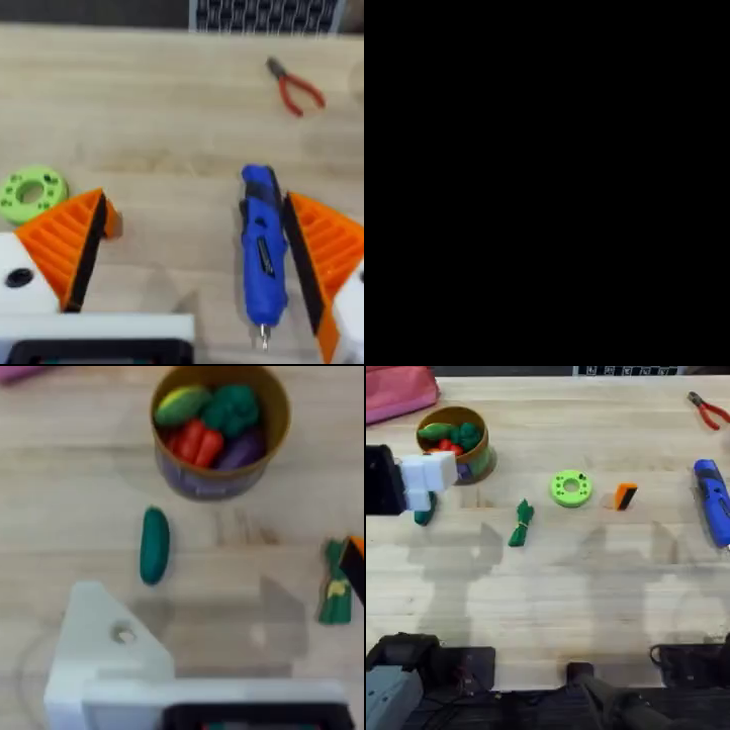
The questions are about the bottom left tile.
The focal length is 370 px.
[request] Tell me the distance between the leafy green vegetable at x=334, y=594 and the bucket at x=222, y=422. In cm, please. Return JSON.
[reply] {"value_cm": 22.3}
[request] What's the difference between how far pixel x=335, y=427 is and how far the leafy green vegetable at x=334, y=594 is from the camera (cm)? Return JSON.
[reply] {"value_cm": 8.0}
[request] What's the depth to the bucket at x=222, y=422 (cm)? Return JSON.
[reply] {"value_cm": 40.6}
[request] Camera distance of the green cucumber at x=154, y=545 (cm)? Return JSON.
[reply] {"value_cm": 40.6}
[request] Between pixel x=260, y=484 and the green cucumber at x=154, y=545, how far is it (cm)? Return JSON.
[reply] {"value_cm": 15.8}
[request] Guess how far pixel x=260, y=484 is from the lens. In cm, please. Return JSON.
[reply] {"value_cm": 46.1}
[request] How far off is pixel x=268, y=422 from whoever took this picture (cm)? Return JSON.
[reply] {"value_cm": 40.9}
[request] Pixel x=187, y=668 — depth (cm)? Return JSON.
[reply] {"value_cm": 40.0}
